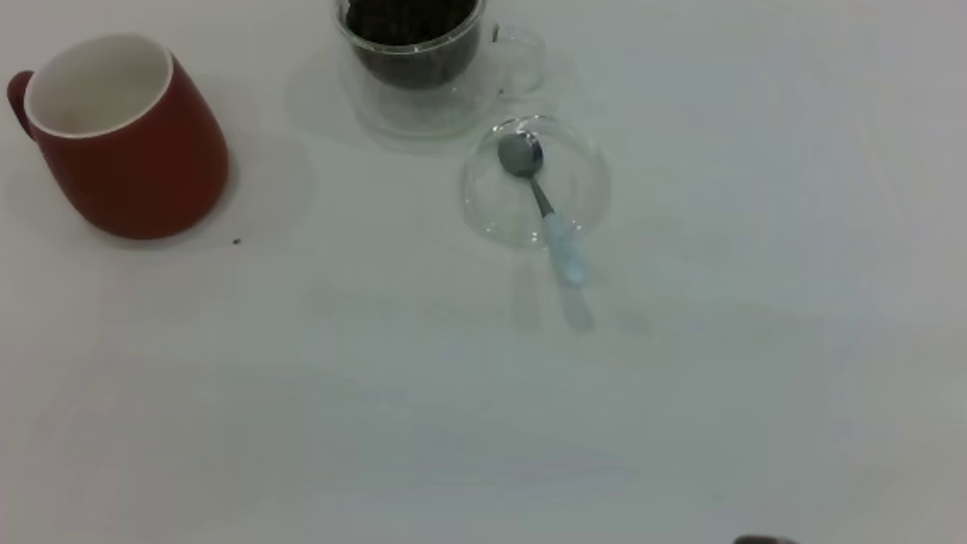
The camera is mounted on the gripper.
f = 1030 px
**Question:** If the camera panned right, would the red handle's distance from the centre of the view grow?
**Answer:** yes

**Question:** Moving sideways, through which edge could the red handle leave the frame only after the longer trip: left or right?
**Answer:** right

